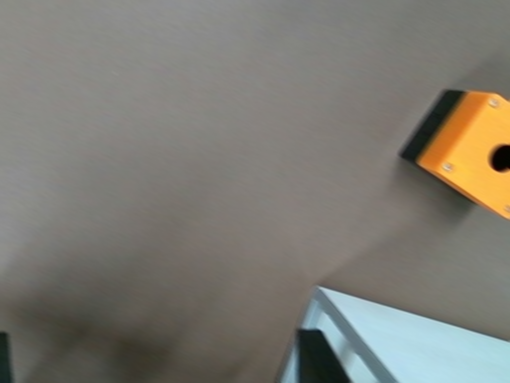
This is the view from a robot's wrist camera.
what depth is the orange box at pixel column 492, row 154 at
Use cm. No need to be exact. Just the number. 37
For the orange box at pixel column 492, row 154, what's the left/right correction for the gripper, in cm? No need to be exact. right: 25
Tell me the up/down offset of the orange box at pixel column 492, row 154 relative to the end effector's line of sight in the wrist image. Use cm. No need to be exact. up: 4
